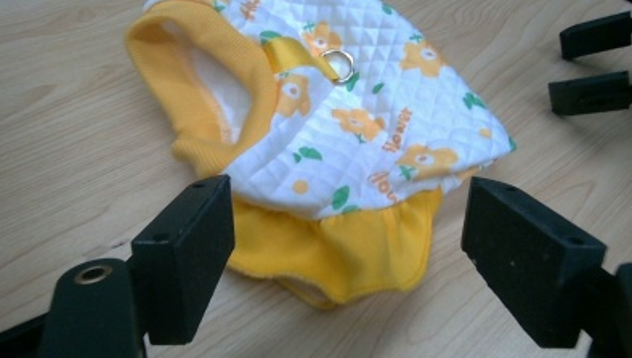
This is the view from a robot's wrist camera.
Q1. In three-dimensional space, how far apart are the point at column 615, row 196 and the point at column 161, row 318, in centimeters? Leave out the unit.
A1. 24.8

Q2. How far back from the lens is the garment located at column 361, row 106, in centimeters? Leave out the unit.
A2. 20.4

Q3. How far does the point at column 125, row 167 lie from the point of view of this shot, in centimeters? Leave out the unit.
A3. 17.8

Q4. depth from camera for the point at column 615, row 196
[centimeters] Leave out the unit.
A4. 20.4

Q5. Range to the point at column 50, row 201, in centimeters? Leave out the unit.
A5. 16.5

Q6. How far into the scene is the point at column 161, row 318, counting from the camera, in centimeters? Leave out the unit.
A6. 6.8

